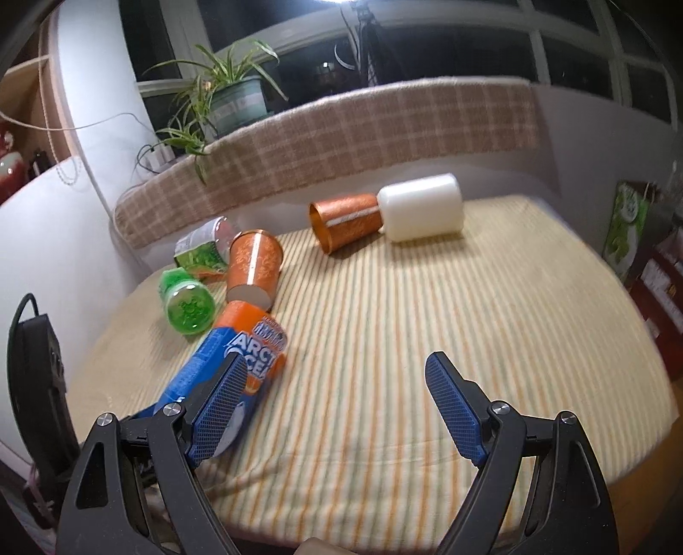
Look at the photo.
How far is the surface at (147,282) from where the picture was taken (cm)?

That's 49.0 centimetres.

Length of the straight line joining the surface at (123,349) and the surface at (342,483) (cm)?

Just about 39.5 centimetres.

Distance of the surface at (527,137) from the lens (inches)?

12.1 inches, roughly.

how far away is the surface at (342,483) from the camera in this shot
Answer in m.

It's roughly 0.135 metres from the lens.

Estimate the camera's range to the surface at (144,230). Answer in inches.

Somewhere near 19.5 inches.

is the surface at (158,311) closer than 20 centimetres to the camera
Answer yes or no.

No.

